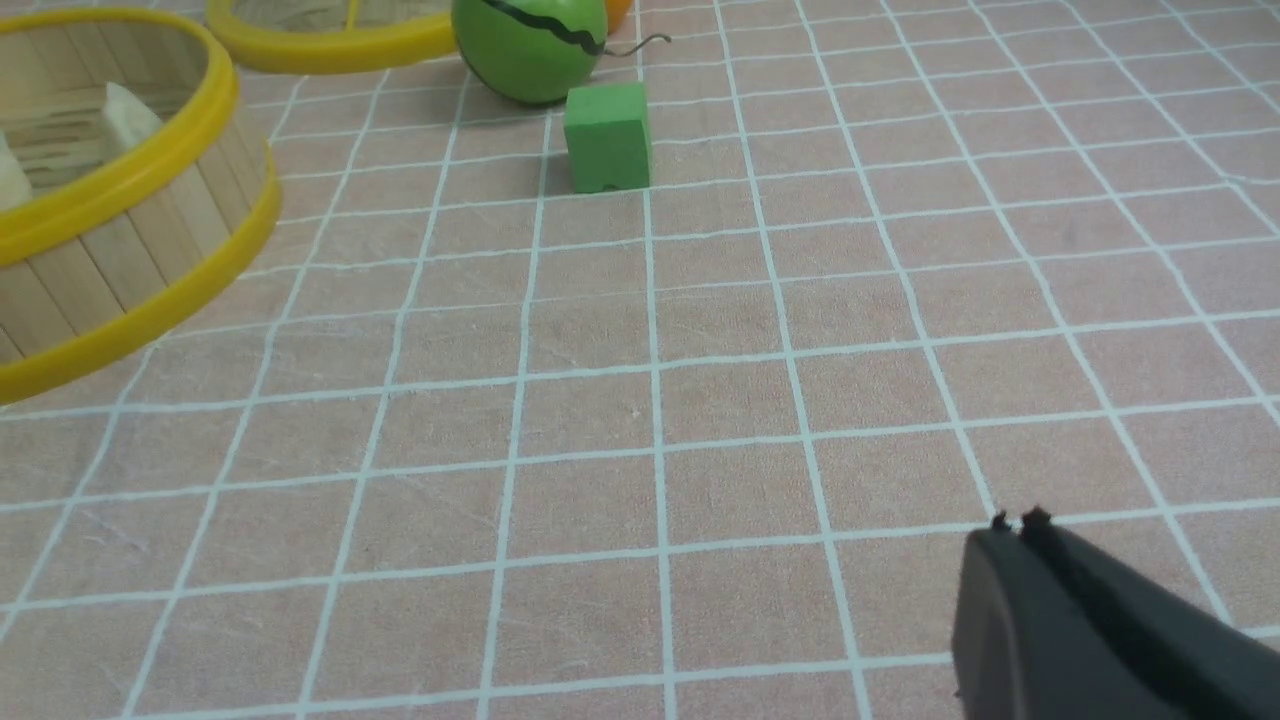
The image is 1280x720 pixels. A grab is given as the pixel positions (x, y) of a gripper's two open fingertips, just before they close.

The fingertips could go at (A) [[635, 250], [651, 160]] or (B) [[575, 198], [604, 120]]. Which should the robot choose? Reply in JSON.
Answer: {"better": "B", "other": "finger_hits_object"}

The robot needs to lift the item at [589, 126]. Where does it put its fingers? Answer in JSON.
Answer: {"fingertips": [[551, 161], [675, 151]]}

